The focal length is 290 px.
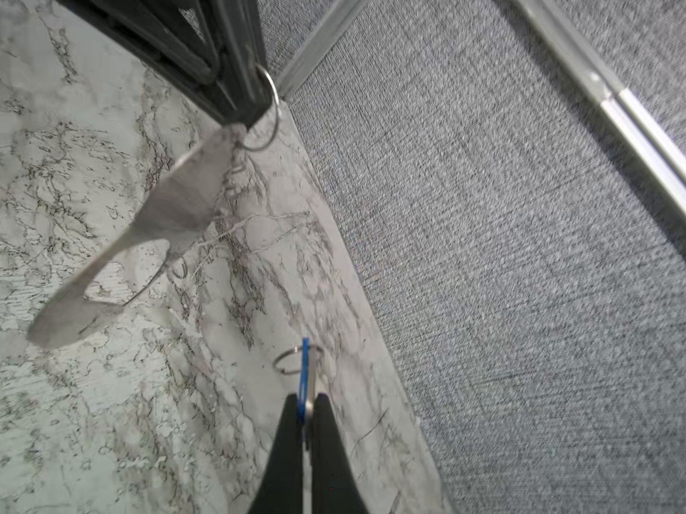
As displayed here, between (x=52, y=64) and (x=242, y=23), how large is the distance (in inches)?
17.76

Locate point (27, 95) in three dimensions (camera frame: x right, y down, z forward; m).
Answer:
(-0.358, -0.172, 0.280)

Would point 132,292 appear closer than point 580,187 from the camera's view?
Yes

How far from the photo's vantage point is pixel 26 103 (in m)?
0.28

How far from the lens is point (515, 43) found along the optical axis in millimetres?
507

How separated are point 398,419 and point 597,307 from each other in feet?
1.16

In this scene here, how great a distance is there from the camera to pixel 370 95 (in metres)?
0.66

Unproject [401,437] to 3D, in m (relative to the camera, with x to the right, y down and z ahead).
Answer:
(0.098, 0.295, 0.528)

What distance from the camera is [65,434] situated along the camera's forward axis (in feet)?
0.69

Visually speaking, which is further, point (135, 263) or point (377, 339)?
point (377, 339)

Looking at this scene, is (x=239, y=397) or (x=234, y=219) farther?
(x=234, y=219)

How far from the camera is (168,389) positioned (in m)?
0.28

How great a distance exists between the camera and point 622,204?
1.498 feet

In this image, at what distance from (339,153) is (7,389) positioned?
0.67 m

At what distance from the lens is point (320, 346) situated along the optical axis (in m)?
0.47

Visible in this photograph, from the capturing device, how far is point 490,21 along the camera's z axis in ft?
1.72

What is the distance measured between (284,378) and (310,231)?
281mm
